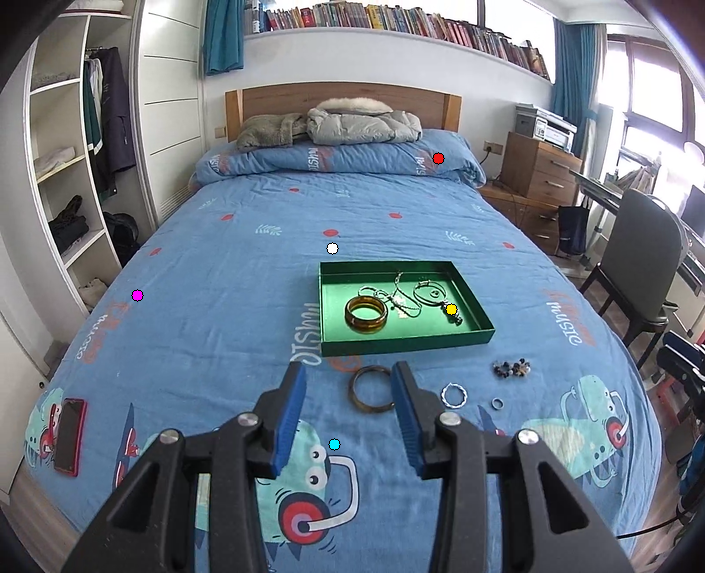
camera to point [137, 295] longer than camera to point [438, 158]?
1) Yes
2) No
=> 2)
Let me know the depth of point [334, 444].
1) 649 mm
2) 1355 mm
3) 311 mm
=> 3)
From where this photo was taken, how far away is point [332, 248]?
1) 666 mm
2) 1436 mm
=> 1)
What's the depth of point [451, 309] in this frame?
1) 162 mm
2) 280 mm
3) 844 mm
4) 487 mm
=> 4)
